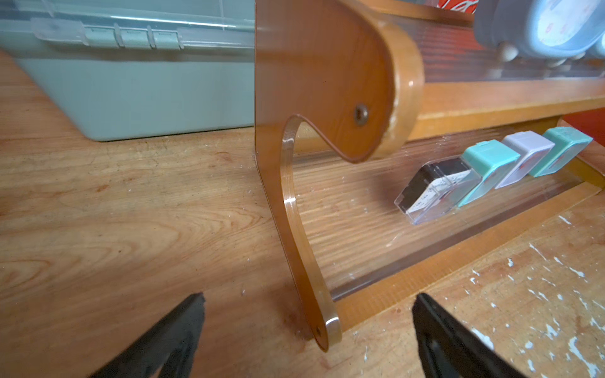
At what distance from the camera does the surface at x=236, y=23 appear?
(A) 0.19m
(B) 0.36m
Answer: (A)
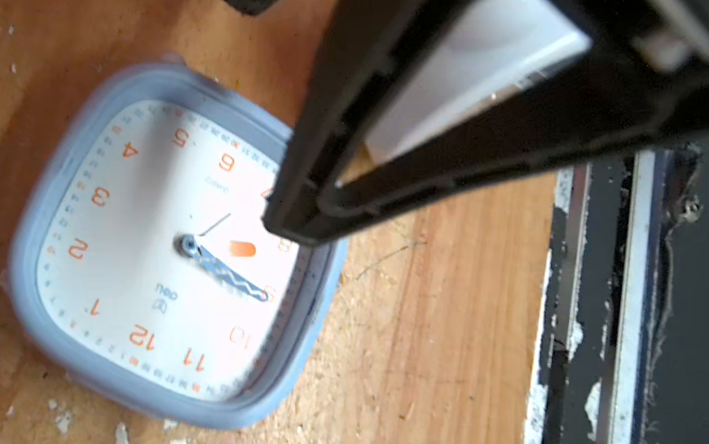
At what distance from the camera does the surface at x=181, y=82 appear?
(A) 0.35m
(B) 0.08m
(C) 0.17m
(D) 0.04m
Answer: (C)
